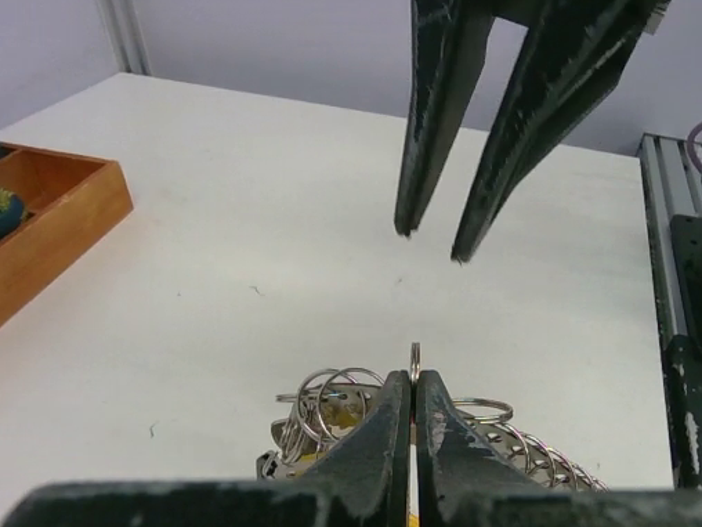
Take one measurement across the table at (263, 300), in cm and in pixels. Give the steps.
Physical span ~ 51.1 cm
Endpoints: (1, 328), (647, 260)
Apparent span = sqrt((647 - 1)**2 + (328 - 260)**2) = 650 px
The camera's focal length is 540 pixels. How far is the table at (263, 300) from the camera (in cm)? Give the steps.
Depth = focal length * physical span / apparent span = 540 * 51.1 / 650 = 42.5 cm
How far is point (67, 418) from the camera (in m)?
0.321
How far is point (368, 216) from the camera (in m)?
0.507
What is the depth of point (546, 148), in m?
0.158
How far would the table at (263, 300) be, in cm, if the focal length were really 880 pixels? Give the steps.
Depth = focal length * physical span / apparent span = 880 * 51.1 / 650 = 69.2 cm
